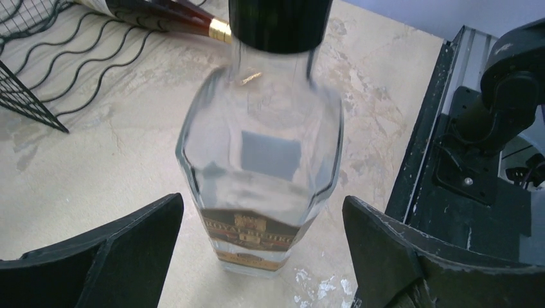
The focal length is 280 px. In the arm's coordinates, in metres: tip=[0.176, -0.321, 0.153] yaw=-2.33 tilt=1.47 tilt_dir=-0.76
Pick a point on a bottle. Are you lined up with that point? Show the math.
Bottle: pixel (259, 144)
Where the gripper would land, going straight down: (262, 200)
Offset right in the picture ≈ -0.002 m
Offset up in the picture ≈ -0.003 m
Picture right, in the arm's axes = (cos(yaw), sin(yaw)) = (cos(-2.33), sin(-2.33)) = (-0.688, -0.725)
Picture up, in the arm's axes = (-sin(yaw), cos(yaw)) = (0.725, -0.688)
Move = offset right × picture right + offset up × picture up = -0.002 × (-0.688, -0.725) + (-0.003) × (0.725, -0.688) = (-0.001, 0.004) m
Goal = tip + move = (0.176, -0.321) + (-0.001, 0.004) = (0.175, -0.317) m
Distance to move = √((-0.001)² + 0.004²) = 0.004 m
Lined up (within 0.02 m)? 0.004 < 0.02, so yes
